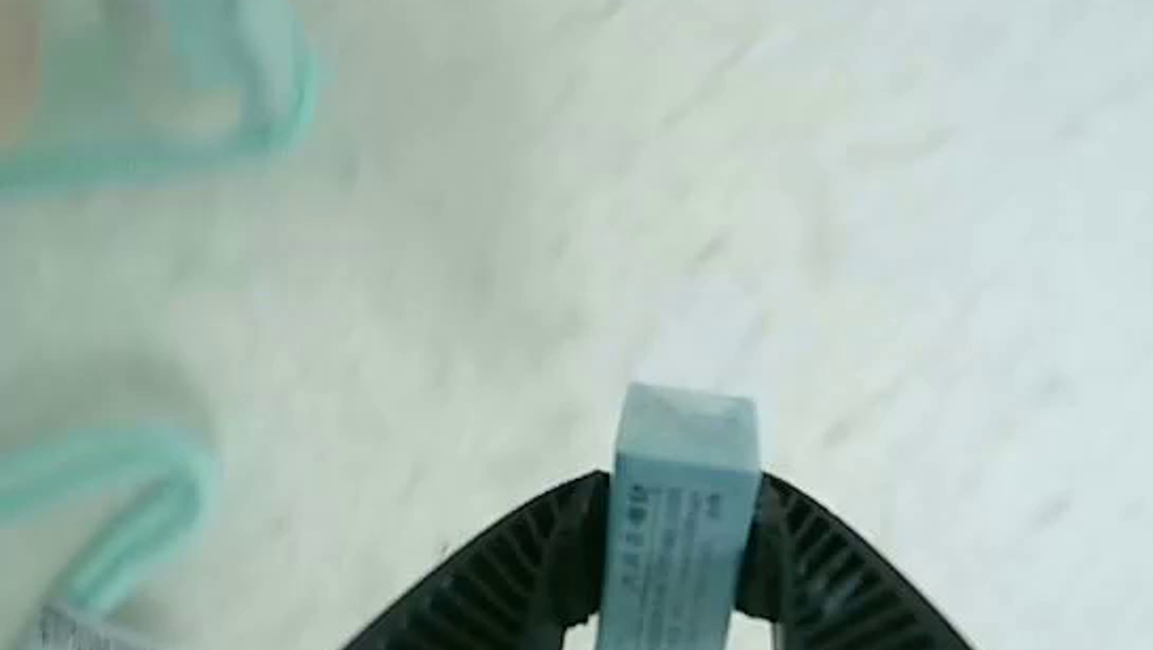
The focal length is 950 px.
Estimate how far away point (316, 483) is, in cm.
21.1
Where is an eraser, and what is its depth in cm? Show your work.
Pixel: (671, 593)
Edge pixels: (602, 603), (730, 619)
Size in pixels = √((730 − 602)² + (619 − 603)²) = 129 px
Actual size ≈ 1.7 cm
Depth = focal length × actual size ÷ size in pixels = 950 × 1.7 ÷ 129 = 12.5 cm
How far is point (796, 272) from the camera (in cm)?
23.6
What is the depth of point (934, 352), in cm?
24.9
